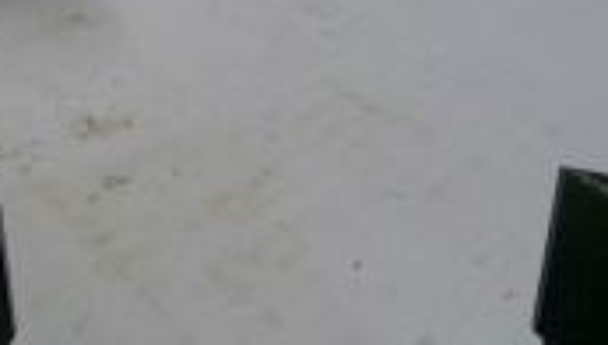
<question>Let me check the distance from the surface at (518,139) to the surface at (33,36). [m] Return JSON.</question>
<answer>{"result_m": 0.193}</answer>
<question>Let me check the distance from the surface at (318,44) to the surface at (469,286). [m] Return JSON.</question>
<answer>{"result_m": 0.135}</answer>
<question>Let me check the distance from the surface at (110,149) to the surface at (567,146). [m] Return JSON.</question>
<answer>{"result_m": 0.161}</answer>
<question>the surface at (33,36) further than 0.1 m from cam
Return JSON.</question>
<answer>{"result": true}</answer>
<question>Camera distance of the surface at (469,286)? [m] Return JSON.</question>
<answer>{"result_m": 0.228}</answer>
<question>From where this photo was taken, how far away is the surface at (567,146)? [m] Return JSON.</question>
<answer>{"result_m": 0.286}</answer>
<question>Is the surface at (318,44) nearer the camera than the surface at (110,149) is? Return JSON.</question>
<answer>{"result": false}</answer>
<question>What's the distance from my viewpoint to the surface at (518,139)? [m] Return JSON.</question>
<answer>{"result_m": 0.287}</answer>
